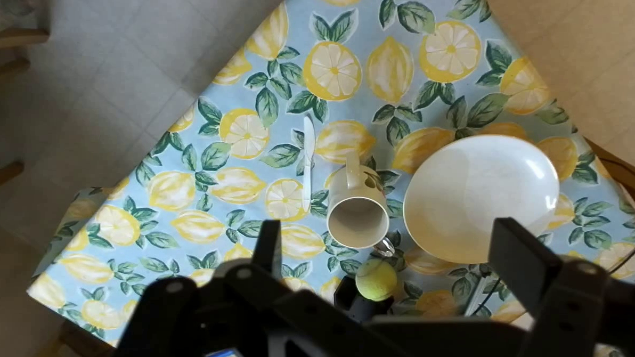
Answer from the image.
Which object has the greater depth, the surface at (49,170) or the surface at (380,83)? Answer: surface at (49,170)
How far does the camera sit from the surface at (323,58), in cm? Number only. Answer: 51.2
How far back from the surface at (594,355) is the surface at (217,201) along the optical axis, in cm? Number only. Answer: 54.6
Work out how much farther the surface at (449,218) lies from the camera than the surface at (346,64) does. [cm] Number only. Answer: 8.8
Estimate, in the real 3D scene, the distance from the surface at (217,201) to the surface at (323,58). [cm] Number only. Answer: 27.8
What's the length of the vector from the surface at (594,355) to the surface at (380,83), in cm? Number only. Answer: 47.5
